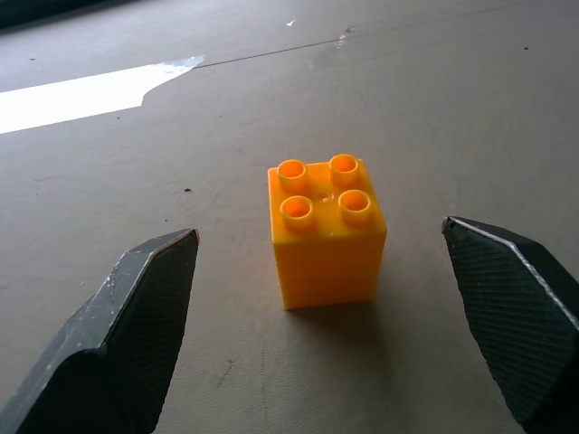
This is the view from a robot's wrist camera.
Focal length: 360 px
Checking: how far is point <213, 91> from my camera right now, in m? 0.256
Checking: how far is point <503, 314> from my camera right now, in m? 0.074
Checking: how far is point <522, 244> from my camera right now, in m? 0.073
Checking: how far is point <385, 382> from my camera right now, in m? 0.110
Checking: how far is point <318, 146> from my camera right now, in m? 0.198
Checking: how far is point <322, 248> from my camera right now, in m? 0.107
